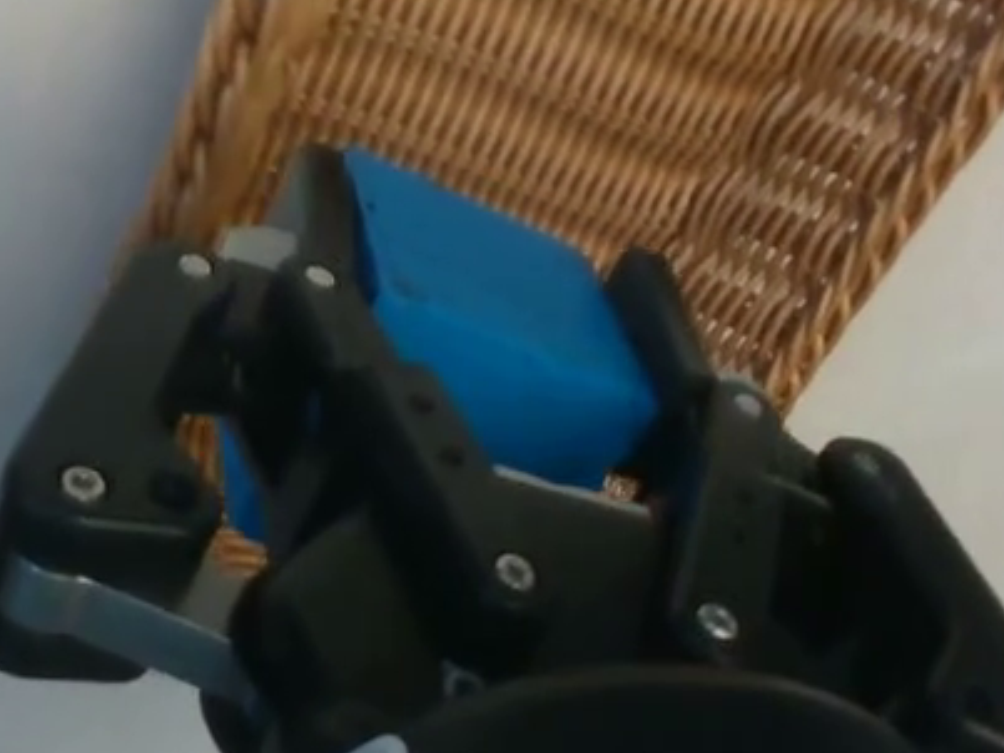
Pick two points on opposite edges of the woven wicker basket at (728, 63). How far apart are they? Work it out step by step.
True size ≈ 20.2 cm
Edges: (178, 128), (987, 128)
Size in the image = 987 − 178 = 809 px
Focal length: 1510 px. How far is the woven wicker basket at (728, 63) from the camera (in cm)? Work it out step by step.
Depth = focal length × true size ÷ size in the image = 1510 × 20.2 ÷ 809 = 37.7 cm
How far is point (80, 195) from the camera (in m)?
0.414
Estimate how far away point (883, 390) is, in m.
0.502
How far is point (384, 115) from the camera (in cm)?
39.9
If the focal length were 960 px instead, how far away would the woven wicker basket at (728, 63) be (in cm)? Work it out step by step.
Depth = focal length × true size ÷ size in the image = 960 × 20.2 ÷ 809 = 24.0 cm
